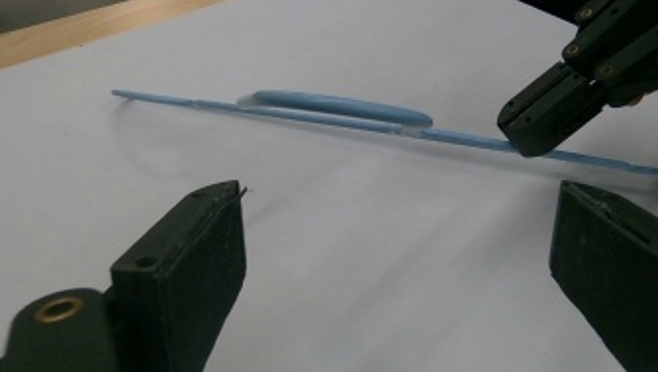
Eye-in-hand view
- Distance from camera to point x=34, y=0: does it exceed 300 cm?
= no
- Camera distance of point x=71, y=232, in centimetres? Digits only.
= 23.3
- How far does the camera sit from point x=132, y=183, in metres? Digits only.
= 0.257
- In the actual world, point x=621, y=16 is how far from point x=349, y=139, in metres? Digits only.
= 0.167
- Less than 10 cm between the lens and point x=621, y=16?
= no
